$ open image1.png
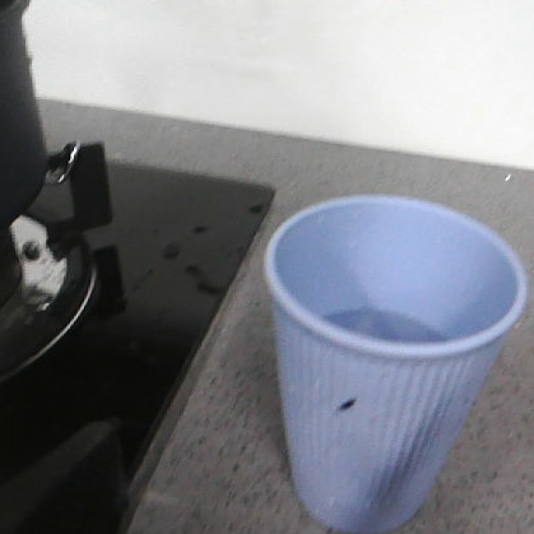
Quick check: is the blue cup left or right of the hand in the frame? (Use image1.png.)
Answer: Right.
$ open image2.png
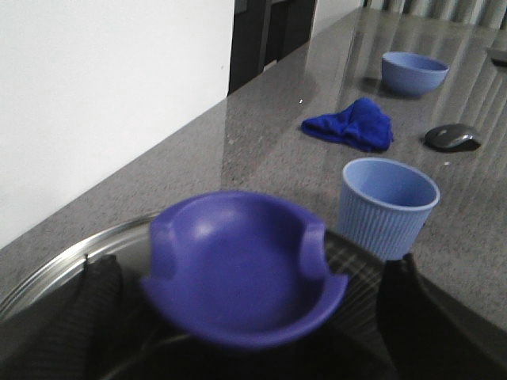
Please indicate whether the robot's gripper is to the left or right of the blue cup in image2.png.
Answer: Left.
